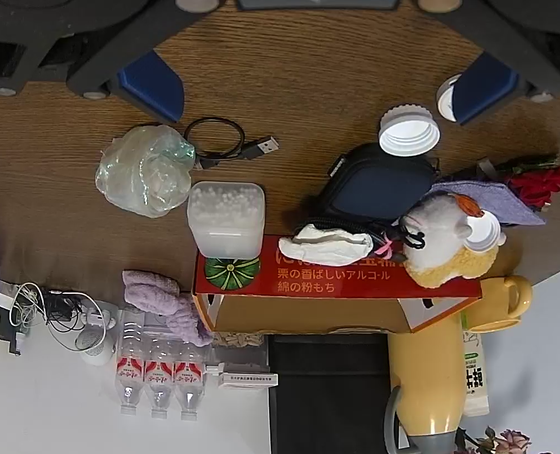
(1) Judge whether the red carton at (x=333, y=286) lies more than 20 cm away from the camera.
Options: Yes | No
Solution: Yes
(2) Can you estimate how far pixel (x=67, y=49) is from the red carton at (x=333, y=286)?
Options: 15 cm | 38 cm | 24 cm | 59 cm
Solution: 38 cm
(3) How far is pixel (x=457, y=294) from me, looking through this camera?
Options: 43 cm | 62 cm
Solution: 43 cm
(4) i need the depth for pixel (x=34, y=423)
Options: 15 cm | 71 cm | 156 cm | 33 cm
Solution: 71 cm
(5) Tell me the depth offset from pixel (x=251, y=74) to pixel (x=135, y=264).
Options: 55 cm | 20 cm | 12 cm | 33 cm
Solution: 33 cm
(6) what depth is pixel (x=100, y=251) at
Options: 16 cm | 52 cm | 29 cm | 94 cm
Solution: 52 cm
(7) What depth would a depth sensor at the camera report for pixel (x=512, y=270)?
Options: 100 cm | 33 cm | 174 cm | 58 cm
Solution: 58 cm
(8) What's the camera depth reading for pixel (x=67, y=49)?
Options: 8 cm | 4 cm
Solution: 8 cm
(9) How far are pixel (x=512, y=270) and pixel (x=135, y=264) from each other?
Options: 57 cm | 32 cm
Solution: 57 cm
